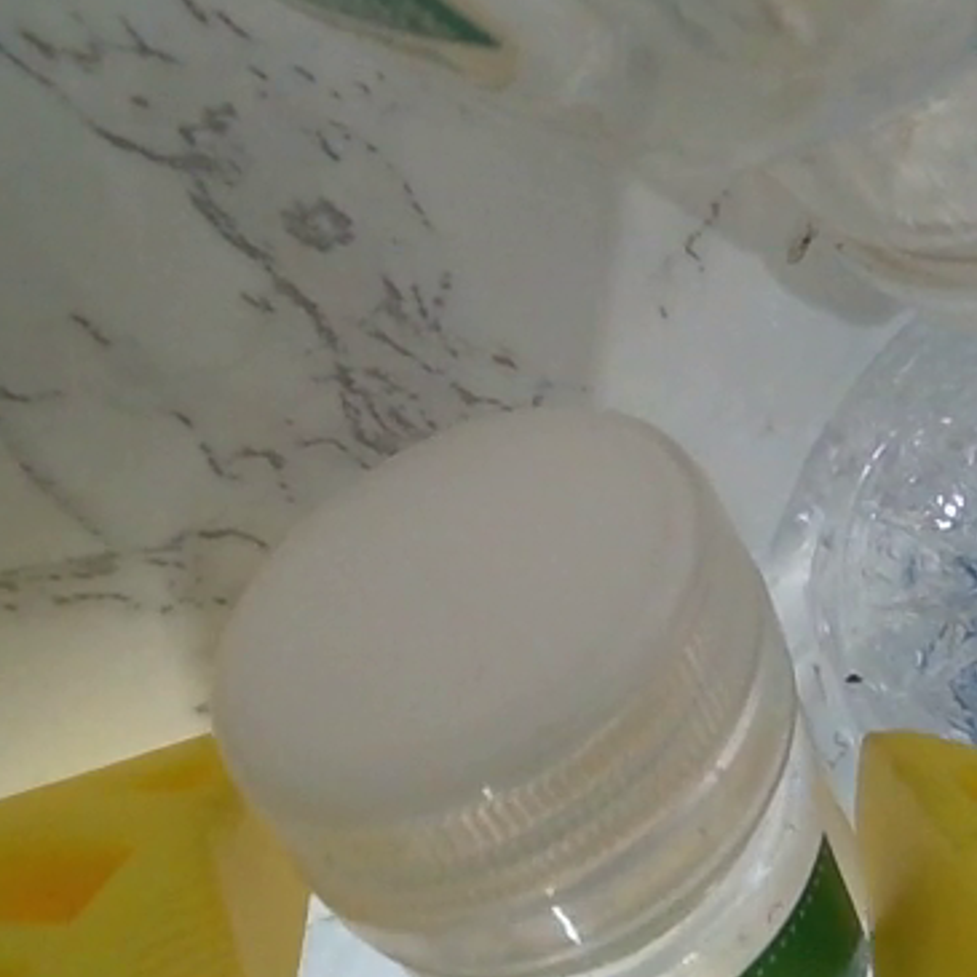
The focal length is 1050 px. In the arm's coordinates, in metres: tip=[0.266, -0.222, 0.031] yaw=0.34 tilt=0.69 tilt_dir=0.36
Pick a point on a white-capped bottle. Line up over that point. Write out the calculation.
White-capped bottle: pixel (509, 675)
Spot straight below the gripper: (582, 782)
Offset right in the image ≈ -0.013 m
Offset up in the image ≈ 0.025 m
Image right, in the arm's axes = (cos(yaw), sin(yaw)) = (cos(0.34), sin(0.34)) = (0.943, 0.333)
Image up, in the arm's axes = (-sin(yaw), cos(yaw)) = (-0.333, 0.943)
Move = offset right × image right + offset up × image up = -0.013 × (0.943, 0.333) + 0.025 × (-0.333, 0.943) = (-0.021, 0.019) m
Target = tip + move = (0.266, -0.222) + (-0.021, 0.019) = (0.245, -0.203) m
Length of the move = √((-0.021)² + 0.019²) = 0.028 m
Lined up already (within 0.02 m)? 0.028 ≥ 0.02, so no
